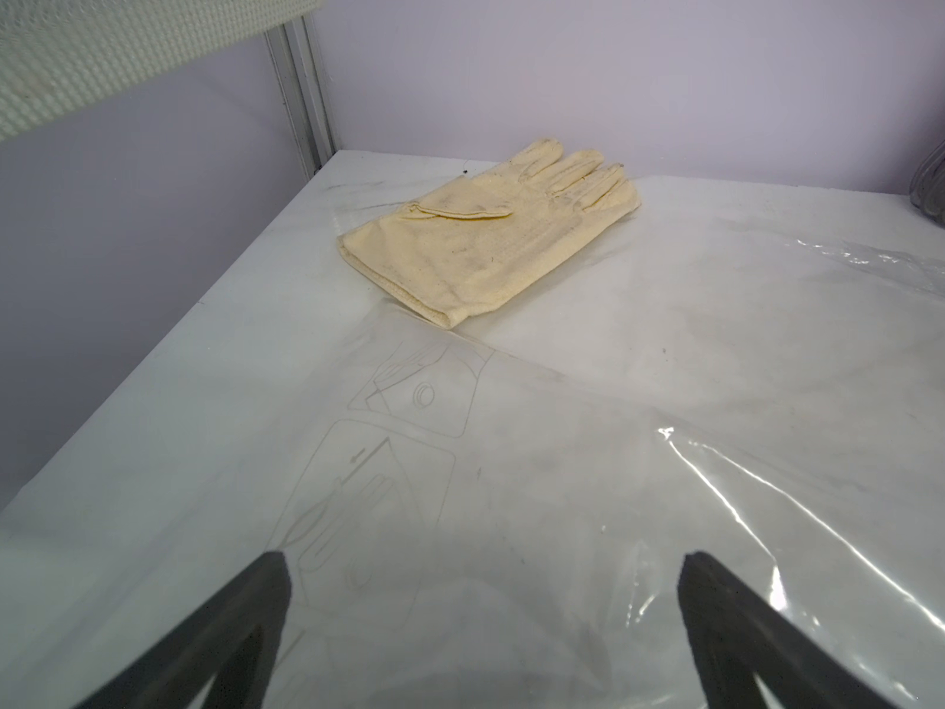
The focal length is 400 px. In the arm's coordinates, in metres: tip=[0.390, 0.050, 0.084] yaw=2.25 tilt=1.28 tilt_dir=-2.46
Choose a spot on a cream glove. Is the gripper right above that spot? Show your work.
Cream glove: pixel (489, 232)
Going straight down, the gripper lands at: (494, 641)
Gap right in the picture ≈ -0.003 m
Gap up in the picture ≈ 0.243 m
Picture right, in the arm's axes = (cos(yaw), sin(yaw)) = (cos(2.25), sin(2.25)) = (-0.628, 0.778)
Picture up, in the arm's axes = (-sin(yaw), cos(yaw)) = (-0.778, -0.628)
Move = gap right × picture right + gap up × picture up = -0.003 × (-0.628, 0.778) + 0.243 × (-0.778, -0.628) = (-0.187, -0.155) m
Goal = tip + move = (0.390, 0.050) + (-0.187, -0.155) = (0.203, -0.105) m
Length of the move = √((-0.187)² + (-0.155)²) = 0.243 m
Lined up (within 0.02 m)? 0.243 ≥ 0.02, so no
